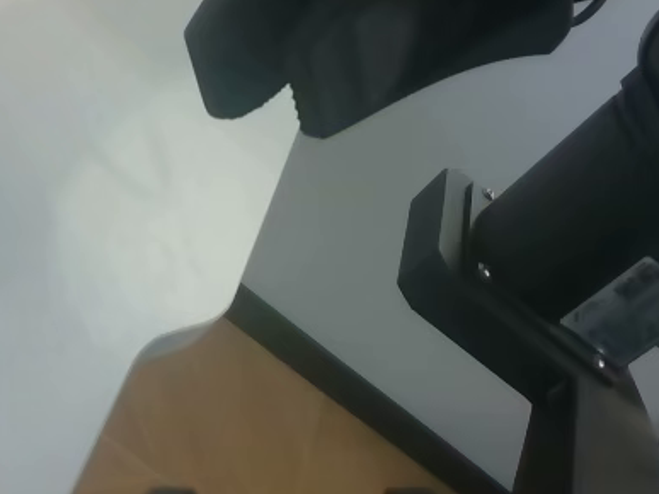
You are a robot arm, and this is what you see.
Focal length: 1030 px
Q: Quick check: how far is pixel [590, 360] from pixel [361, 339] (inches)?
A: 49.4 inches.
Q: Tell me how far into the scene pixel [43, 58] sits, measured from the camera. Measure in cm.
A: 39.6 centimetres.
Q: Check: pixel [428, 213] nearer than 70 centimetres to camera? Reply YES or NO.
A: YES.
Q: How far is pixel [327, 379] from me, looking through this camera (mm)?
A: 1860 millimetres.
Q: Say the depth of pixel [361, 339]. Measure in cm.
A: 168.8 centimetres.
